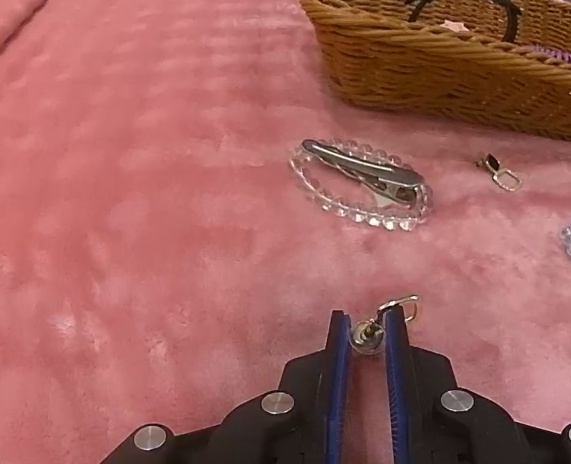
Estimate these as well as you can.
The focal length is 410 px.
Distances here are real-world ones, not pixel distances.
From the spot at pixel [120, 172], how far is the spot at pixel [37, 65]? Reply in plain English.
It comes to 0.151 meters.

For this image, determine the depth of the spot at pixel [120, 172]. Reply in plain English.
Estimated at 0.171 meters.

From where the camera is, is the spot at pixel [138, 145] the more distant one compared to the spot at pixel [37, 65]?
No.

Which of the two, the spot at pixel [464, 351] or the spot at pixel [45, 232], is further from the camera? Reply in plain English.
The spot at pixel [45, 232] is deeper.

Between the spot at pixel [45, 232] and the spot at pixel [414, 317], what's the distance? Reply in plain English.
My estimate is 0.145 meters.

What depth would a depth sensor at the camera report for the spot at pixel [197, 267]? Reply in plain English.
Somewhere near 0.143 meters.

